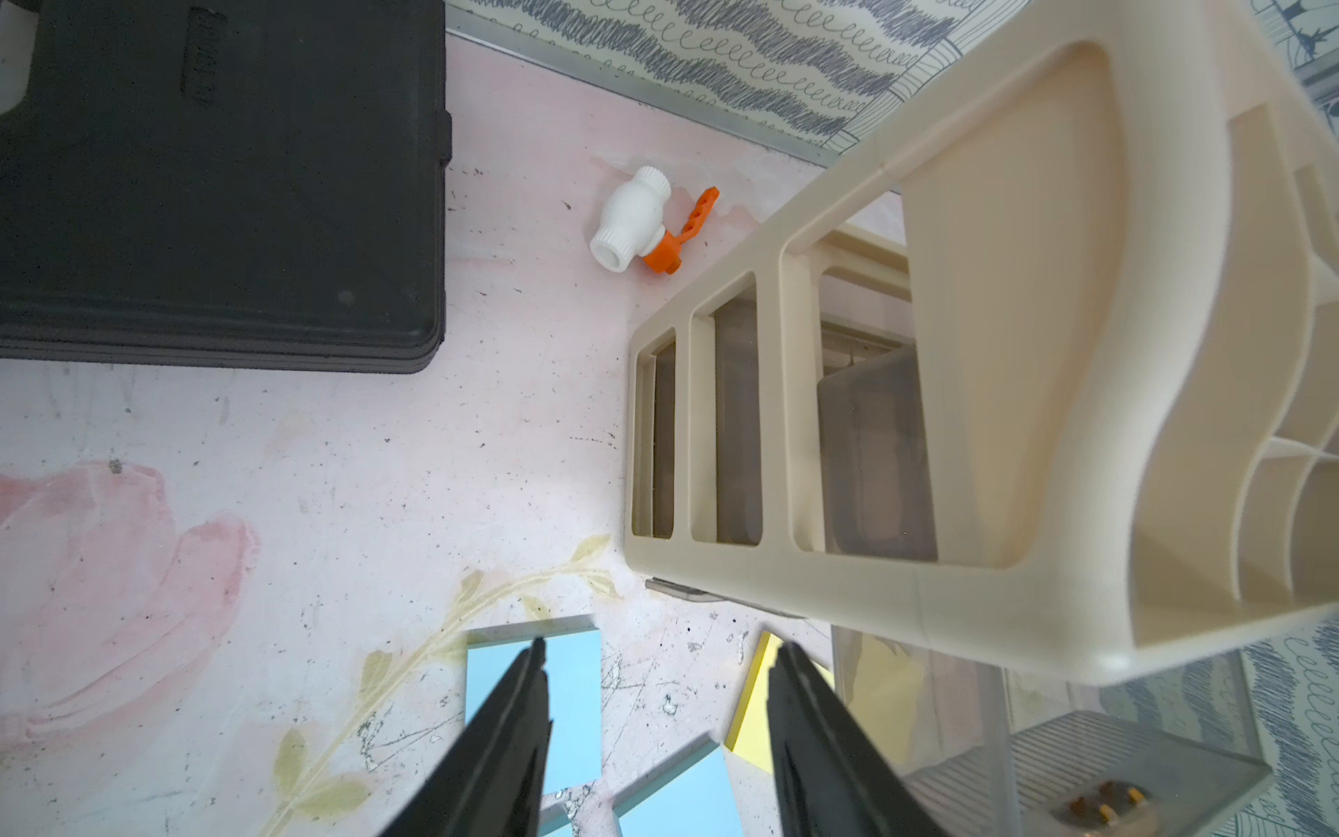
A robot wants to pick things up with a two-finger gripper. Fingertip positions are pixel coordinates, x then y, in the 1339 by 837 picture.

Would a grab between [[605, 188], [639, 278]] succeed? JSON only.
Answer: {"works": true}

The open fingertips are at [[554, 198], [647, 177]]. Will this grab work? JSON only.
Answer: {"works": false, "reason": "slips"}

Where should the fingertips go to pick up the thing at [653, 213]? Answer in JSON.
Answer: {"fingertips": [[582, 250], [665, 219]]}

